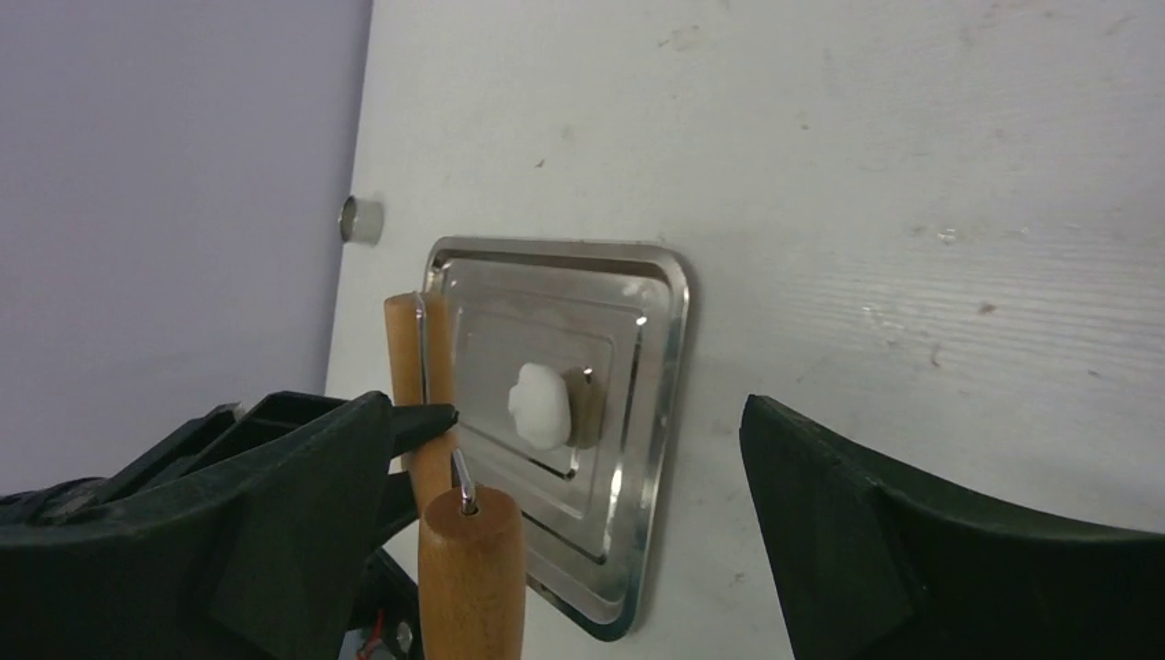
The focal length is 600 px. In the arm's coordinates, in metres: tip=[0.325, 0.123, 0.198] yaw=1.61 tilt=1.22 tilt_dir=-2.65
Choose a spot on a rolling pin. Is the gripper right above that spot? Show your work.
Rolling pin: pixel (471, 550)
Where the gripper would land: (890, 405)
Gap right in the picture ≈ -0.035 m
Gap up in the picture ≈ -0.041 m
Picture right, in the arm's axes = (cos(yaw), sin(yaw)) = (cos(1.61), sin(1.61)) = (-0.039, 0.999)
Picture up, in the arm's axes = (-sin(yaw), cos(yaw)) = (-0.999, -0.039)
Move = gap right × picture right + gap up × picture up = -0.035 × (-0.039, 0.999) + (-0.041) × (-0.999, -0.039) = (0.042, -0.033) m
Goal = tip + move = (0.325, 0.123) + (0.042, -0.033) = (0.367, 0.090) m
Length of the move = √(0.042² + (-0.033)²) = 0.053 m
Lined up (within 0.02 m)? 0.053 ≥ 0.02, so no
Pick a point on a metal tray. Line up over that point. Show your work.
Metal tray: pixel (563, 305)
Where the gripper would land: (890, 405)
Gap right in the picture ≈ -0.235 m
Gap up in the picture ≈ 0.077 m
Picture right, in the arm's axes = (cos(yaw), sin(yaw)) = (cos(1.61), sin(1.61)) = (-0.039, 0.999)
Picture up, in the arm's axes = (-sin(yaw), cos(yaw)) = (-0.999, -0.039)
Move = gap right × picture right + gap up × picture up = -0.235 × (-0.039, 0.999) + 0.077 × (-0.999, -0.039) = (-0.068, -0.238) m
Goal = tip + move = (0.325, 0.123) + (-0.068, -0.238) = (0.257, -0.115) m
Length of the move = √((-0.068)² + (-0.238)²) = 0.248 m
Lined up already (within 0.02 m)? 0.248 ≥ 0.02, so no
